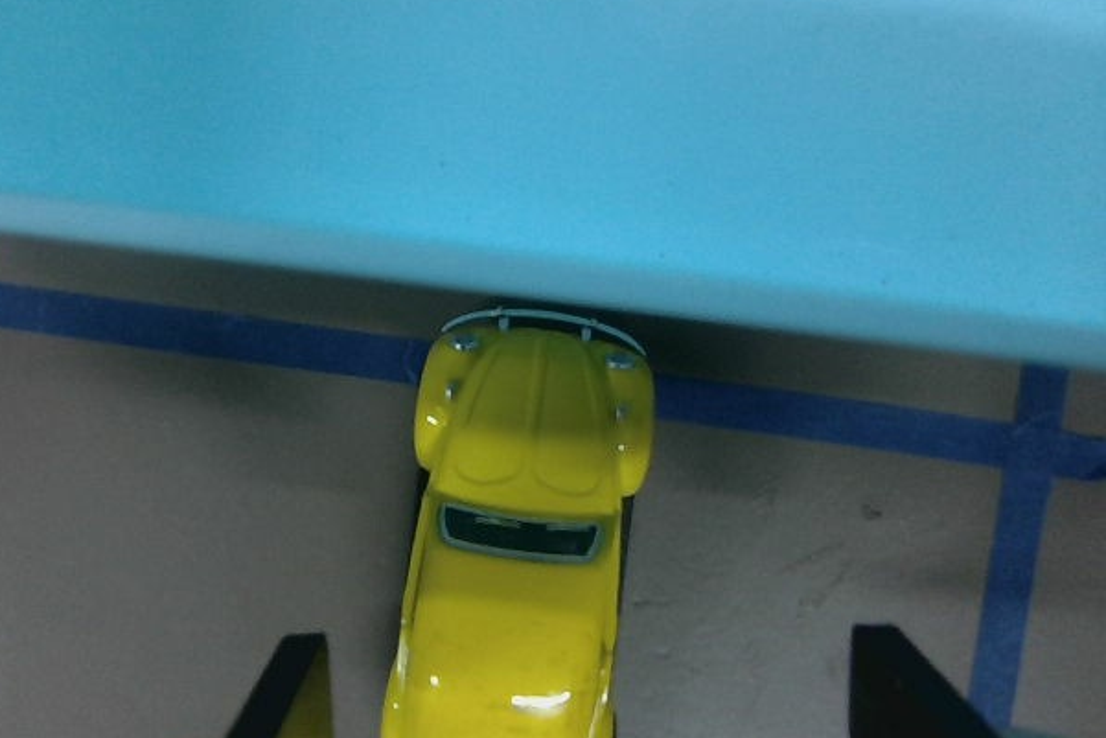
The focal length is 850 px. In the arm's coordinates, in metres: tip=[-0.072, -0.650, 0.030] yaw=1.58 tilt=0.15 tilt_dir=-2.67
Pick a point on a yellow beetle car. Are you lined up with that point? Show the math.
Yellow beetle car: pixel (536, 396)
Going straight down, the gripper lands at: (585, 654)
Offset right in the picture ≈ -0.009 m
Offset up in the picture ≈ 0.048 m
Picture right, in the arm's axes = (cos(yaw), sin(yaw)) = (cos(1.58), sin(1.58)) = (-0.009, 1.000)
Picture up, in the arm's axes = (-sin(yaw), cos(yaw)) = (-1.000, -0.009)
Move = offset right × picture right + offset up × picture up = -0.009 × (-0.009, 1.000) + 0.048 × (-1.000, -0.009) = (-0.048, -0.009) m
Target = tip + move = (-0.072, -0.650) + (-0.048, -0.009) = (-0.120, -0.659) m
Length of the move = √((-0.048)² + (-0.009)²) = 0.049 m
Lined up (within 0.02 m)? 0.049 ≥ 0.02, so no
